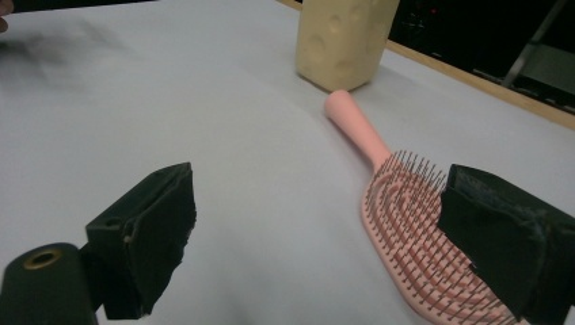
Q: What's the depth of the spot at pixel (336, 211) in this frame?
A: 220 millimetres
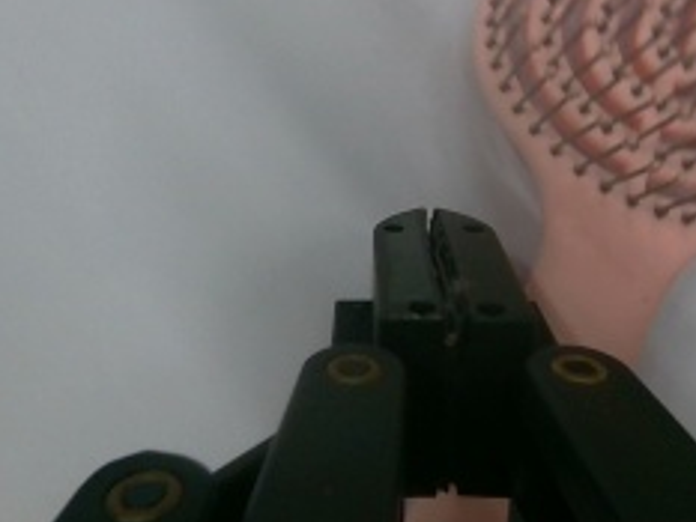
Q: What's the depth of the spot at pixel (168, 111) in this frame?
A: 124 millimetres
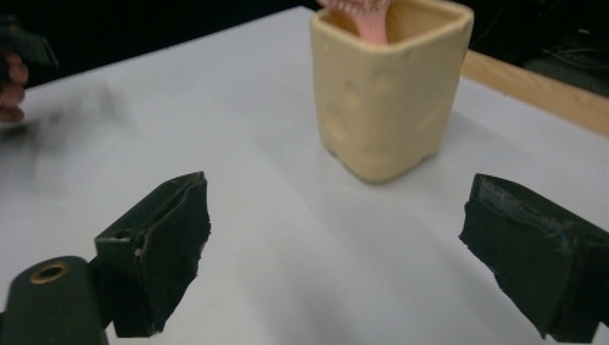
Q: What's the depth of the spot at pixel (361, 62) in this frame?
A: 177 millimetres
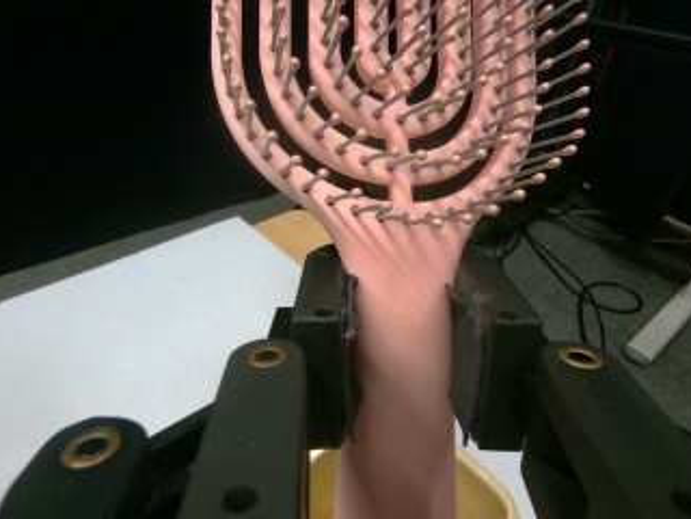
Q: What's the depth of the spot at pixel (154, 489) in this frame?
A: 62 millimetres
